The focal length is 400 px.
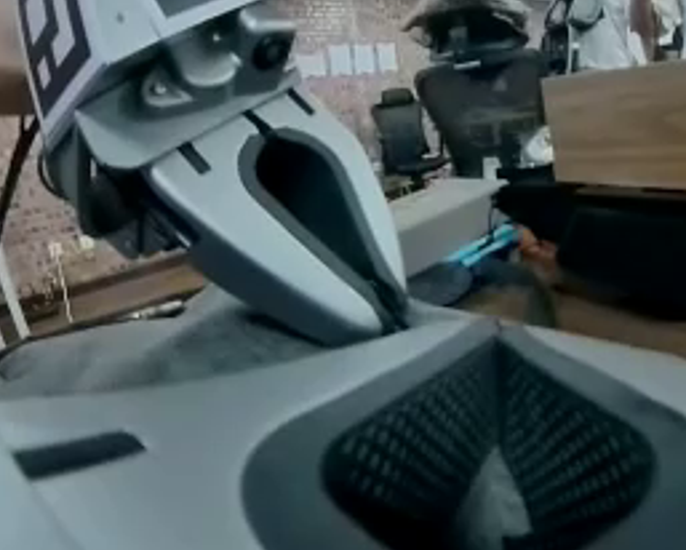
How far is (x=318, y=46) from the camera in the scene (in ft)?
11.563

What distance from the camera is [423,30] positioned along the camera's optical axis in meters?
1.217

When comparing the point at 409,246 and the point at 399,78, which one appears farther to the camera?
the point at 399,78

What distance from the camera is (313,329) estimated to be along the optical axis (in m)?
0.159

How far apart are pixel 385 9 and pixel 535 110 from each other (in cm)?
340.3

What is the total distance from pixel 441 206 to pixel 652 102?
30.0 cm

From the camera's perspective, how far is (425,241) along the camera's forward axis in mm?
486

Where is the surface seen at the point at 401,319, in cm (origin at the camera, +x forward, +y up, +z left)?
(16.6, -1.8, -2.2)

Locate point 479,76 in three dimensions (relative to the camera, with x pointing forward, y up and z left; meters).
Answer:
(1.158, 0.641, -0.423)

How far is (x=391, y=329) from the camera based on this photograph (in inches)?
6.30

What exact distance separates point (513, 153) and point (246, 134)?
1314 millimetres

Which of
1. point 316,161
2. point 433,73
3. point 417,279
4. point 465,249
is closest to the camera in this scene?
point 316,161

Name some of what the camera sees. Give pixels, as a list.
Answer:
- bag [180, 348]

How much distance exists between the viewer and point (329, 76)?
12.011 ft

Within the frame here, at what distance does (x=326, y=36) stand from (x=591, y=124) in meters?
3.867

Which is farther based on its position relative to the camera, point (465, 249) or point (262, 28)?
point (465, 249)

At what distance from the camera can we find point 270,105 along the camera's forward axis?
170mm

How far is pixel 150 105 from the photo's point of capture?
0.132 meters
